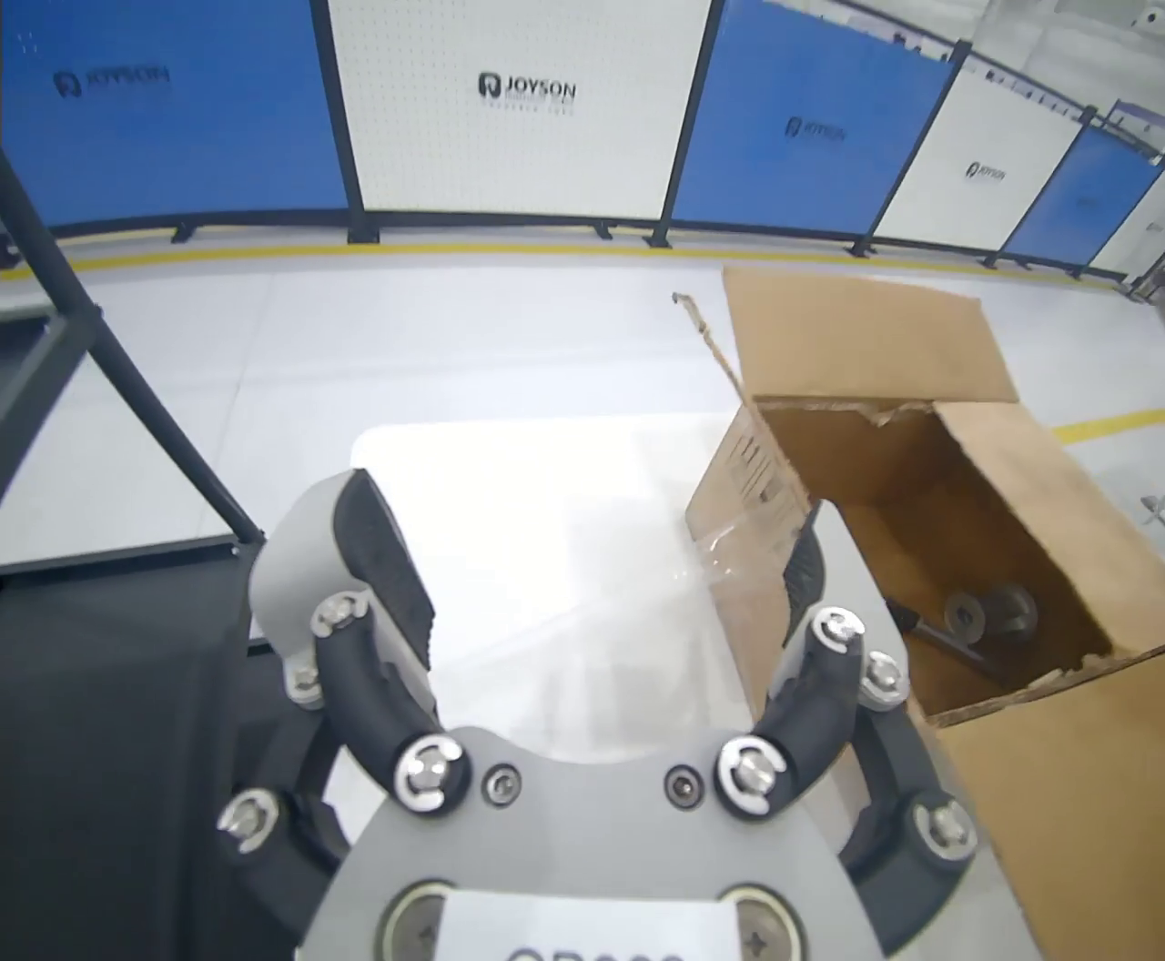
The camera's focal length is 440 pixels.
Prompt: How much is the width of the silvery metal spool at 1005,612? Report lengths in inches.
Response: About 1.6 in.

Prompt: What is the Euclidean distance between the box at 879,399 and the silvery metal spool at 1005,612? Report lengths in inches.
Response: About 9.1 in.

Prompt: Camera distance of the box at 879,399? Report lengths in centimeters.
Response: About 35.8 cm.

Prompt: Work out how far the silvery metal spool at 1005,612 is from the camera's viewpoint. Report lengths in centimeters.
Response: About 37.0 cm.

